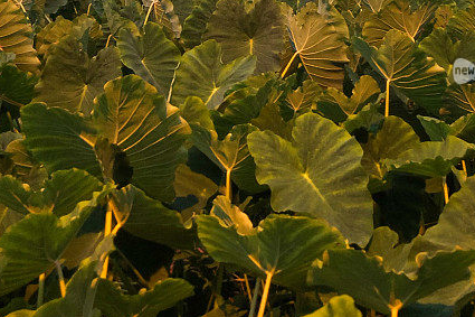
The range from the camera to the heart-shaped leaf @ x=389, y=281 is 1.9 meters.
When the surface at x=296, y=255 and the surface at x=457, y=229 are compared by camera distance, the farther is the surface at x=457, y=229.
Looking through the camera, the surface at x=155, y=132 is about 2.4 meters away.
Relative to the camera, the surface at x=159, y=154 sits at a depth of 2.5 meters.
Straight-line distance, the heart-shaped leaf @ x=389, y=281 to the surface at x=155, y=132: 0.8 meters.
